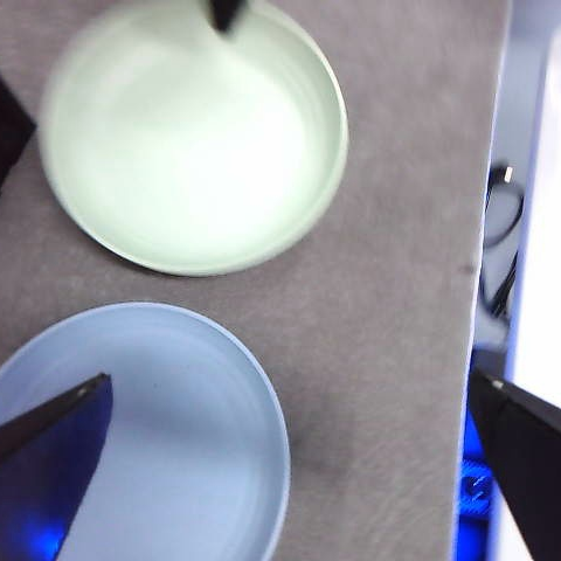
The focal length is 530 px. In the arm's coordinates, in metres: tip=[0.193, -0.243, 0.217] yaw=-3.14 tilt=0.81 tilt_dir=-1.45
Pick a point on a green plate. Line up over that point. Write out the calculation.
Green plate: pixel (192, 133)
Where the gripper would land: (338, 474)
Error right in the image ≈ -0.105 m
Error up in the image ≈ 0.258 m
Image right, in the arm's axes = (cos(yaw), sin(yaw)) = (cos(-3.14), sin(-3.14)) = (-1.000, -0.002)
Image up, in the arm's axes = (-sin(yaw), cos(yaw)) = (0.002, -1.000)
Move = error right × image right + error up × image up = -0.105 × (-1.000, -0.002) + 0.258 × (0.002, -1.000) = (0.106, -0.258) m
New position = tip + move = (0.193, -0.243) + (0.106, -0.258) = (0.299, -0.501) m
Length of the move = √(0.106² + (-0.258)²) = 0.279 m
Lined up already (within 0.02 m)? 0.279 ≥ 0.02, so no
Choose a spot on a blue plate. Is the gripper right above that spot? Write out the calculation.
Blue plate: pixel (178, 431)
Where the gripper would land: (338, 474)
Error right in the image ≈ -0.098 m
Error up in the image ≈ 0.026 m
Image right, in the arm's axes = (cos(yaw), sin(yaw)) = (cos(-3.14), sin(-3.14)) = (-1.000, -0.002)
Image up, in the arm's axes = (-sin(yaw), cos(yaw)) = (0.002, -1.000)
Move = error right × image right + error up × image up = -0.098 × (-1.000, -0.002) + 0.026 × (0.002, -1.000) = (0.098, -0.026) m
New position = tip + move = (0.193, -0.243) + (0.098, -0.026) = (0.291, -0.269) m
Length of the move = √(0.098² + (-0.026)²) = 0.101 m
Lined up (within 0.02 m)? 0.101 ≥ 0.02, so no
